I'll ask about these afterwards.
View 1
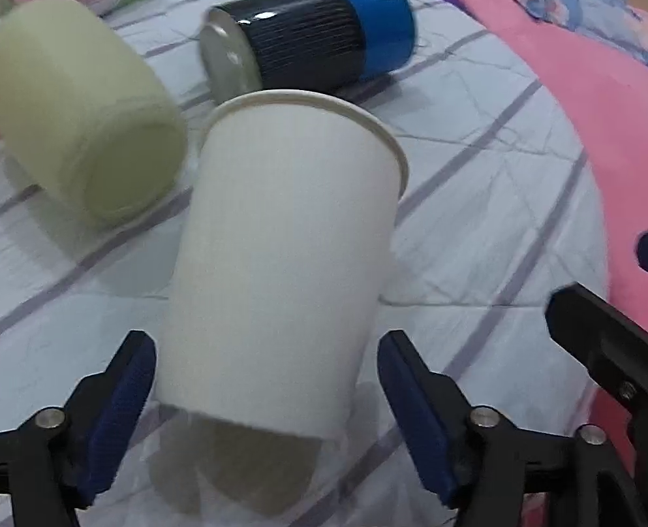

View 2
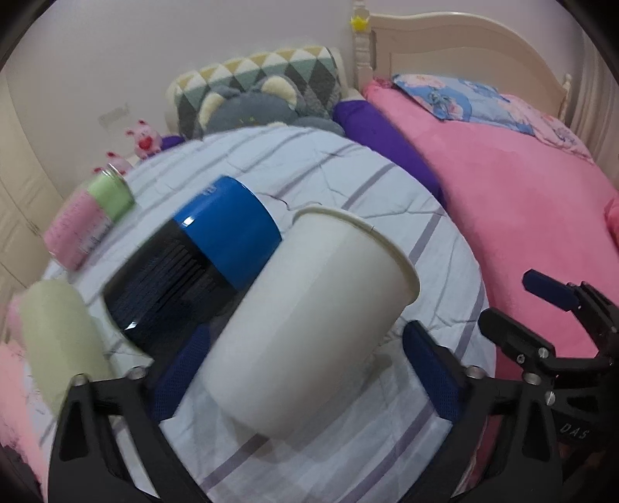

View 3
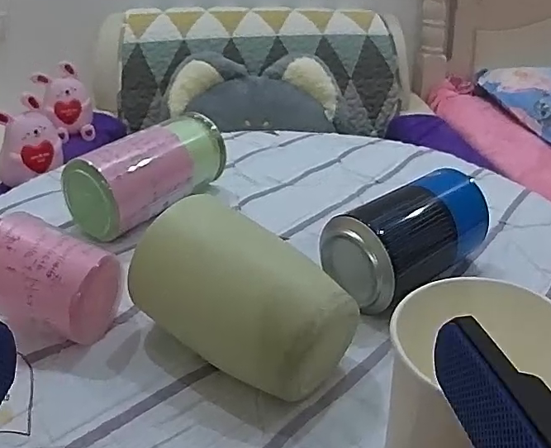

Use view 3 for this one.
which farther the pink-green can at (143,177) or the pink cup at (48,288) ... The pink-green can.
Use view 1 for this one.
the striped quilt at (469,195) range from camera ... 18.8 cm.
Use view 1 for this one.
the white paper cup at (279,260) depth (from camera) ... 9.3 cm.
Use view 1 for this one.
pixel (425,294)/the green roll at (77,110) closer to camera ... The green roll at (77,110).
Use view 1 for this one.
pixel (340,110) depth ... 10.4 cm.
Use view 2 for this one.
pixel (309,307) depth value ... 7.9 cm.
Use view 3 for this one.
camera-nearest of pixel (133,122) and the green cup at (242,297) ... The green cup at (242,297).
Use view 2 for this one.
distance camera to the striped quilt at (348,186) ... 20.6 cm.
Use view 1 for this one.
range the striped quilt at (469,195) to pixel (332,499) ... 14.7 cm.
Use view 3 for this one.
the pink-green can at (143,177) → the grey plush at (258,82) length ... 72.2 cm.
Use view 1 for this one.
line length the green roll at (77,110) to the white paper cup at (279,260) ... 9.2 cm.
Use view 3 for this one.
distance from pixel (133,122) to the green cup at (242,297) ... 97.8 cm.
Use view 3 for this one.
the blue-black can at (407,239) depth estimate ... 29.3 cm.
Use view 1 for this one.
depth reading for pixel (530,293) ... 16.3 cm.
